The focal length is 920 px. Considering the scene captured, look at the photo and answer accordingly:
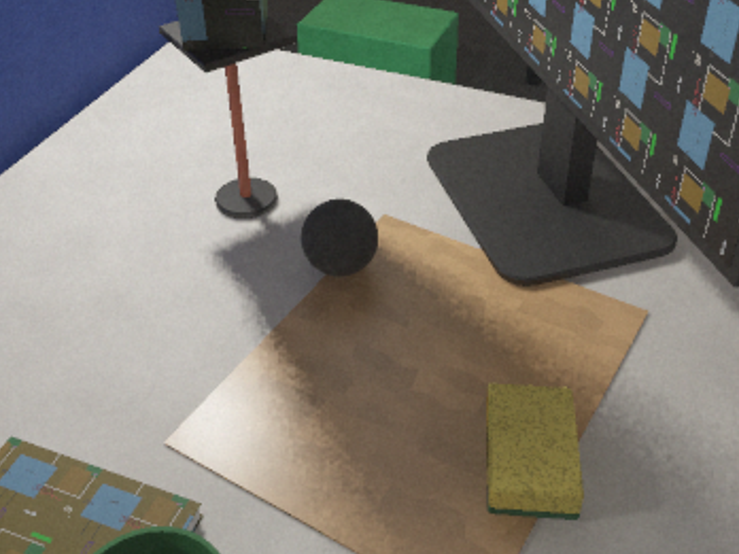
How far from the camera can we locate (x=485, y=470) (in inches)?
25.63

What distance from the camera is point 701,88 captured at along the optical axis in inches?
23.20

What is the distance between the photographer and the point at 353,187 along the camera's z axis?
35.37 inches

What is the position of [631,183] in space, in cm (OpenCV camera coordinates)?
(24.9, -9.0, 87.7)

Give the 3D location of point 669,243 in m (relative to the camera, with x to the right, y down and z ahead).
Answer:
(0.262, -0.031, 0.812)

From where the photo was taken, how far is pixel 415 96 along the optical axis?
102.5 centimetres

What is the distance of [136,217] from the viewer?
0.868 metres

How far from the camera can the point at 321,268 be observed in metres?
0.772

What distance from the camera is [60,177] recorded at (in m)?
0.919

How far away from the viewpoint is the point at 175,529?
50.0 centimetres
